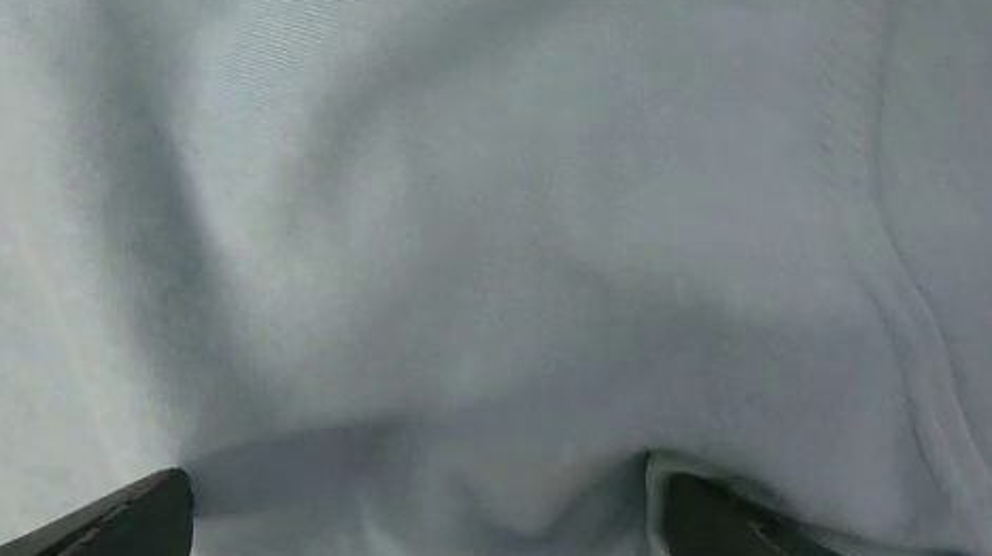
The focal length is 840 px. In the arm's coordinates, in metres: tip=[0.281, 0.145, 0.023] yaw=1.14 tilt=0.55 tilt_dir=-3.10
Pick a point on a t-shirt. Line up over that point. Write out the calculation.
T-shirt: at (436, 215)
Where the gripper would land: (432, 485)
Error right in the image ≈ 0.000 m
Error up in the image ≈ 0.048 m
Image right, in the arm's axes = (cos(yaw), sin(yaw)) = (cos(1.14), sin(1.14)) = (0.418, 0.909)
Image up, in the arm's axes = (-sin(yaw), cos(yaw)) = (-0.909, 0.418)
Move = error right × image right + error up × image up = 0.000 × (0.418, 0.909) + 0.048 × (-0.909, 0.418) = (-0.044, 0.020) m
New position = tip + move = (0.281, 0.145) + (-0.044, 0.020) = (0.237, 0.165) m
Length of the move = √((-0.044)² + 0.020²) = 0.048 m
Lined up already (within 0.02 m)? 0.048 ≥ 0.02, so no
